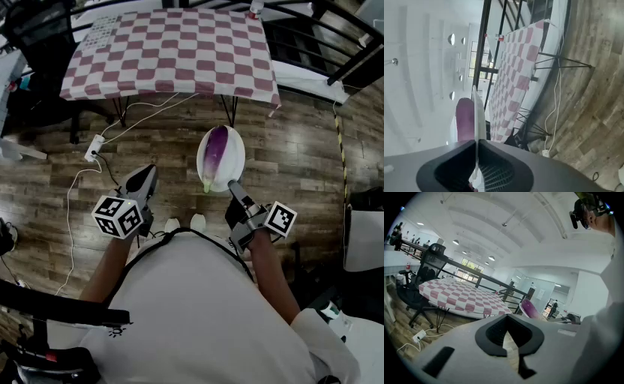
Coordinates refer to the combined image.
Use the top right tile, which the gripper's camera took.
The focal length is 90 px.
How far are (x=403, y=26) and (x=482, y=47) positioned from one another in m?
3.54

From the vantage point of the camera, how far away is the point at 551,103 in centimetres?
131.3

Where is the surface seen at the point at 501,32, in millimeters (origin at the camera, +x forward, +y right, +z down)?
(1055, 3, -779)

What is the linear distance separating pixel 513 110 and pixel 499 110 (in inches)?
10.48

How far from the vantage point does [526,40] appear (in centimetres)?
53.7

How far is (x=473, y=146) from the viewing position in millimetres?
91

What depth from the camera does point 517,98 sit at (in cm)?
66.0

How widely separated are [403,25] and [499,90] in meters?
4.02

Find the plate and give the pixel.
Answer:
[474,110]

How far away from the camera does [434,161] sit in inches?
1.92

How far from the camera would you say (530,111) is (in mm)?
1603

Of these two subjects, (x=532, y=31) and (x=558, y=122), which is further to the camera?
(x=558, y=122)

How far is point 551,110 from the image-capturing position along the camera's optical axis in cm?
129.6

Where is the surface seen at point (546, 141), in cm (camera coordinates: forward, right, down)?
(125.9, 61.5, 61.8)

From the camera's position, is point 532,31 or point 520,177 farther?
point 532,31

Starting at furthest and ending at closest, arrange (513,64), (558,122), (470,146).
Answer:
(558,122)
(513,64)
(470,146)

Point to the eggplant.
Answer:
(464,120)

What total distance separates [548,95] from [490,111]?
2.809 ft

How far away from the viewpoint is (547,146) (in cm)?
122.4
